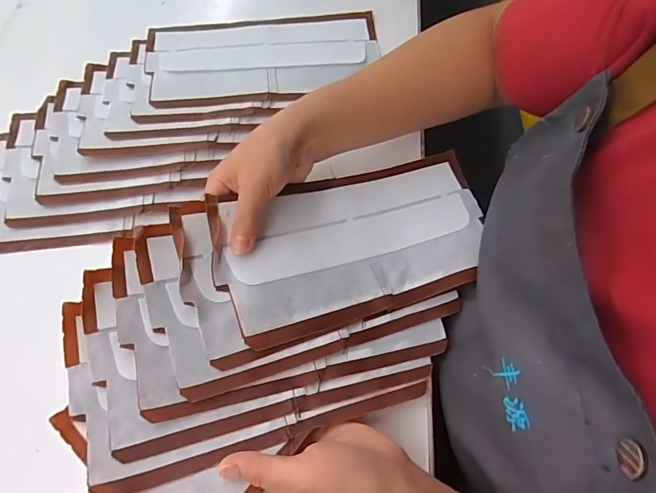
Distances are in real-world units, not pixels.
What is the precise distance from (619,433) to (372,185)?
0.870ft

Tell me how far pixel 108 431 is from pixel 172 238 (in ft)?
0.427

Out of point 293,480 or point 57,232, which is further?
point 57,232

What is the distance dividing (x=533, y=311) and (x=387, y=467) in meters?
0.124

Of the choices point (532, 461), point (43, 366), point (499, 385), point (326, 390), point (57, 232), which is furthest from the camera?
point (57, 232)

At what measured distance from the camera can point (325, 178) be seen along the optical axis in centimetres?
38.6

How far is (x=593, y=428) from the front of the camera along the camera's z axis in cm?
18.9

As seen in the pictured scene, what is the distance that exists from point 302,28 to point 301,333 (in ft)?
1.152

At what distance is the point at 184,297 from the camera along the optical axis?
0.299 metres

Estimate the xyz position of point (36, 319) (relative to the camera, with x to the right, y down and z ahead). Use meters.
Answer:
(-0.239, 0.060, 0.354)

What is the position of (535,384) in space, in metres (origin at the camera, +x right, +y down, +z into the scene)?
(0.106, 0.071, 0.220)

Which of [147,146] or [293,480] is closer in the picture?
[293,480]

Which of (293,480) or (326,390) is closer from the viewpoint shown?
(293,480)

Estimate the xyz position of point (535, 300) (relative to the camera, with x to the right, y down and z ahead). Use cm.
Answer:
(11.0, 2.8, 22.7)

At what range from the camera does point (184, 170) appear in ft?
1.301

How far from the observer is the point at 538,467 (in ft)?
0.702

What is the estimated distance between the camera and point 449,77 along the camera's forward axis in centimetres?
37.8

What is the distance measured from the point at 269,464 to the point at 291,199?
20.1 cm

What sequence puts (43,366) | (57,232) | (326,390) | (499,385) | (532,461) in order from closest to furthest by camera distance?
(532,461) → (499,385) → (326,390) → (43,366) → (57,232)

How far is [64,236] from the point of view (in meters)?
0.373

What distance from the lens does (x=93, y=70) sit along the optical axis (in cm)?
44.8

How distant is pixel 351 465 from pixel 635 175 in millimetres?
211

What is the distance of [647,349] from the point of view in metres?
0.175
